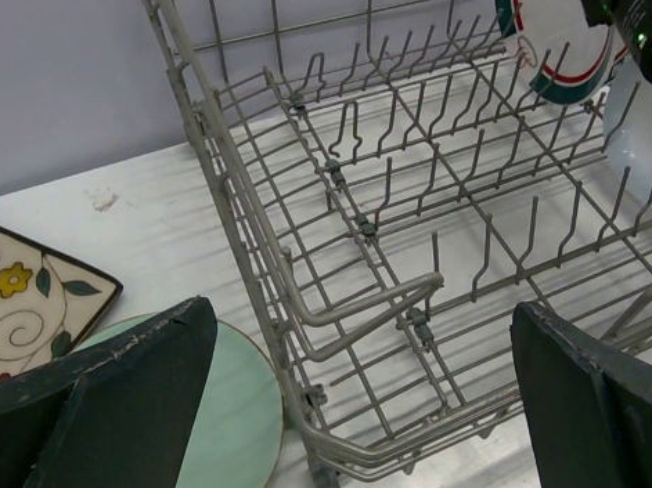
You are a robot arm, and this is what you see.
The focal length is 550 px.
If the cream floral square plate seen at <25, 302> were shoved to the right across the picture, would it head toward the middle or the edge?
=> the middle
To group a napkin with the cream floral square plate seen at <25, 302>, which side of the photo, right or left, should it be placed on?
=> left
